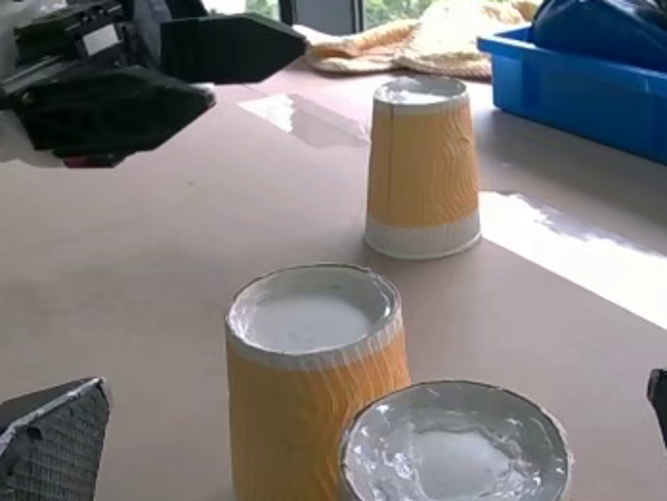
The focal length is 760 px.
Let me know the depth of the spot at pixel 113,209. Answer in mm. 526
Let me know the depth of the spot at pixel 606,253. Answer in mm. 421
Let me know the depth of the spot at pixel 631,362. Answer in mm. 330
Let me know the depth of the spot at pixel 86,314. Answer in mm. 400
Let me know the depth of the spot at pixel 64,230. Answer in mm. 499
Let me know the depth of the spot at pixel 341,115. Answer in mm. 675
